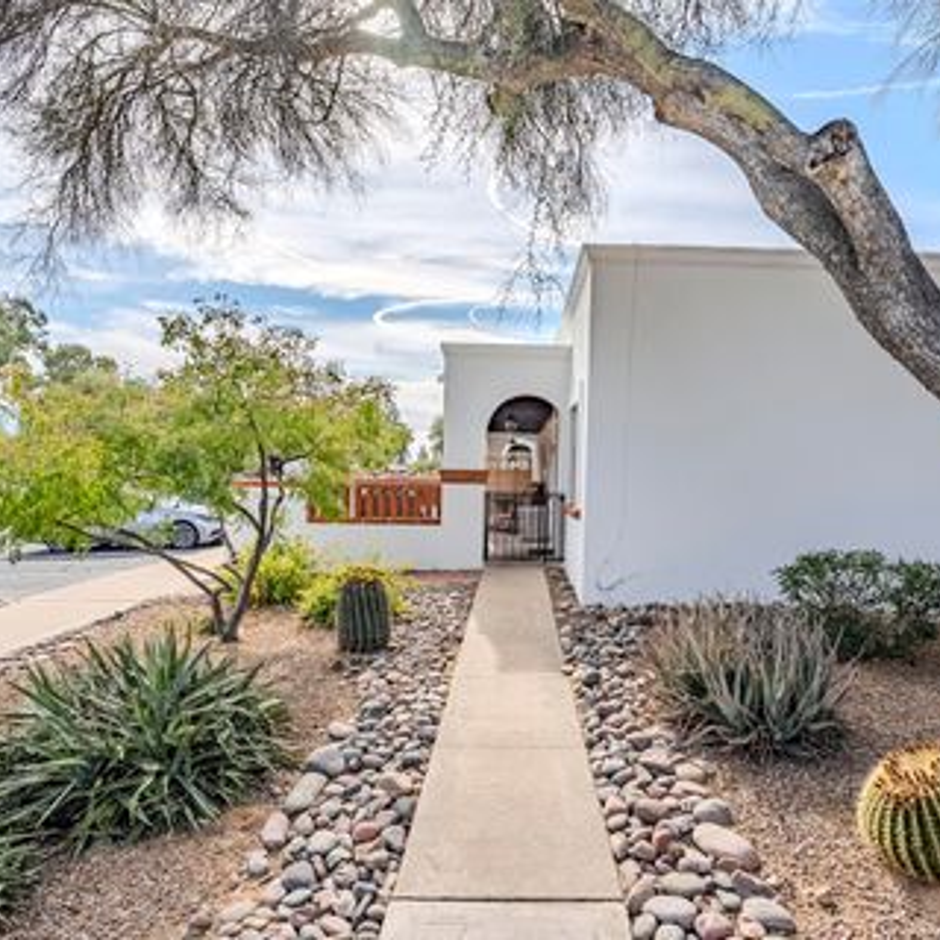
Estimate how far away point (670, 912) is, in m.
3.28
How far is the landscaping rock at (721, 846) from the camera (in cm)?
374.0
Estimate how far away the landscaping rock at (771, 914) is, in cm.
323.2
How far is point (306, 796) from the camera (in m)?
4.42
